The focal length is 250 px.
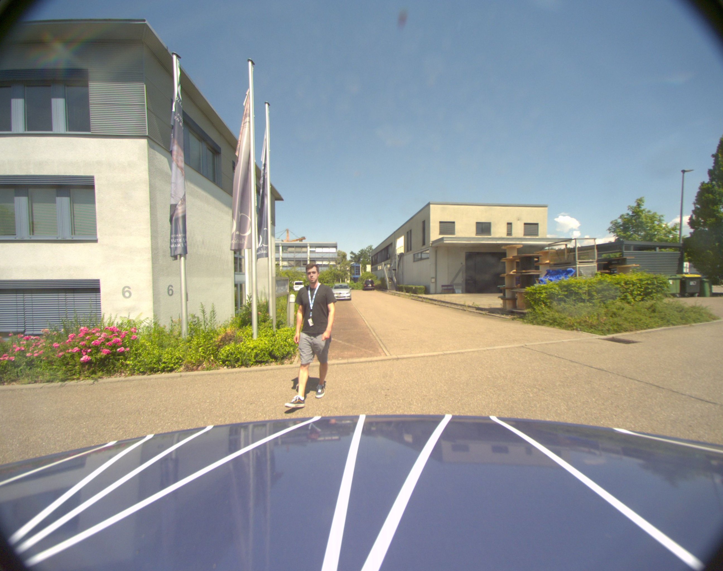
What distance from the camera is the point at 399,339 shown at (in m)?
7.17

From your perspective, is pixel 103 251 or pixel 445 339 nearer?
pixel 445 339

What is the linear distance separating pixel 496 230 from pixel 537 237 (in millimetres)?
4498

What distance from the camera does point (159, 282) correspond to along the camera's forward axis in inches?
333

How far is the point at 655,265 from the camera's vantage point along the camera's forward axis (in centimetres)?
1555

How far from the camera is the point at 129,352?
16.5 ft

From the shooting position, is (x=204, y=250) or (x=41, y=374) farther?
(x=204, y=250)

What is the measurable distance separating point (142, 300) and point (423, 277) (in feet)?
77.5

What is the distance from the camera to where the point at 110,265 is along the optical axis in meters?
7.94

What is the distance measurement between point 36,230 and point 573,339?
1748 cm

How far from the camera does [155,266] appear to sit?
27.2 ft

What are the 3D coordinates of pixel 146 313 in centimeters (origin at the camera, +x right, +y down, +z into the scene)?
(-689, 79, 807)

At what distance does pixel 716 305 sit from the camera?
1186cm

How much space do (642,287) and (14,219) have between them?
2051 cm

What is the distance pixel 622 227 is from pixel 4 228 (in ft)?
125

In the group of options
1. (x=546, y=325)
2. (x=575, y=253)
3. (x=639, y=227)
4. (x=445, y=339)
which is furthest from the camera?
(x=639, y=227)

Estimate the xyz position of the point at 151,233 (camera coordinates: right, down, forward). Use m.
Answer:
(-6.74, -1.75, 8.09)

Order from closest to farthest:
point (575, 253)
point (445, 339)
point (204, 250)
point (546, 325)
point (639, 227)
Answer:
point (445, 339) → point (546, 325) → point (575, 253) → point (204, 250) → point (639, 227)

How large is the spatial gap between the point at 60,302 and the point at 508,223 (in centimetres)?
3102

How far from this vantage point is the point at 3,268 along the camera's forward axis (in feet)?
25.6

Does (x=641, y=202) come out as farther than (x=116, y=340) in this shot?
Yes

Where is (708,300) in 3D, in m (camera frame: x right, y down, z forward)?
(18.37, 0.66, 13.47)

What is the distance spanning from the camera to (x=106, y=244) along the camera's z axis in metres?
7.92
